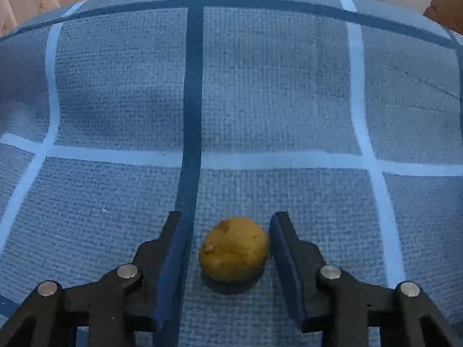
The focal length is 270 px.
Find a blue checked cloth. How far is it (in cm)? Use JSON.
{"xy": [211, 102], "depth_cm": 15.6}
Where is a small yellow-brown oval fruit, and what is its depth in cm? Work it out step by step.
Position in the image: (234, 249)
Opposite edges: (199, 249), (268, 249)
Size in pixels = 268 - 199 = 69 px
Actual size ≈ 2.7 cm
Depth = focal length × actual size / size in pixels = 270 × 2.7 / 69 = 10.6 cm
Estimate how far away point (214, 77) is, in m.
0.159
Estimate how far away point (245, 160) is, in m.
0.148
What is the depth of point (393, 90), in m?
0.157
